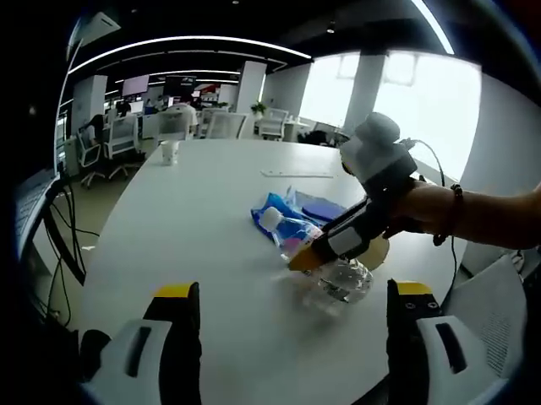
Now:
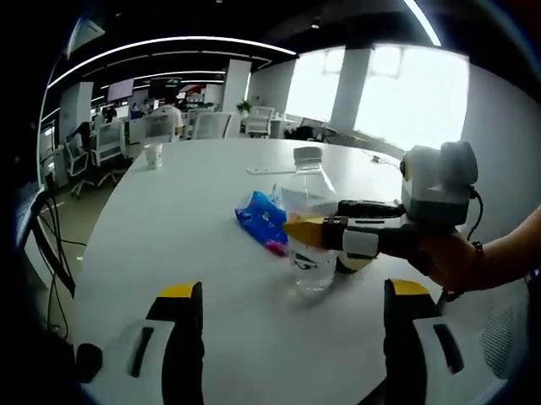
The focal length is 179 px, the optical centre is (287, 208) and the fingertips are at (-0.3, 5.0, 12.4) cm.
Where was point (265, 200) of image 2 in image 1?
[280, 202]
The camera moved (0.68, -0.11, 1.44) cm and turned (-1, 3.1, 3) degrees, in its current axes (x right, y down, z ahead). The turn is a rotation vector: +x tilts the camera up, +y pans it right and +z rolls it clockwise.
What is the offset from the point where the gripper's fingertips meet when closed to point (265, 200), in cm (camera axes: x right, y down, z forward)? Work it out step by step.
In image 1: (280, 202)
Lens distortion: small
With the camera's turn undone = (280, 202) rotated by (1, -3.1, -3) degrees = (270, 199)
Parallax in x = 270 - 265 = 5 px, too small to triangulate
Depth by eye ≈ 33.7 cm
Right of the camera ≈ -4.3 cm
Down from the camera ≈ -1.4 cm
Offset = (right, down, depth) - fingertips = (-4.3, -1.4, 33.7) - (-0.3, 5.0, 12.4) = (-4.0, -6.4, 21.3) cm
Between the fingers? no
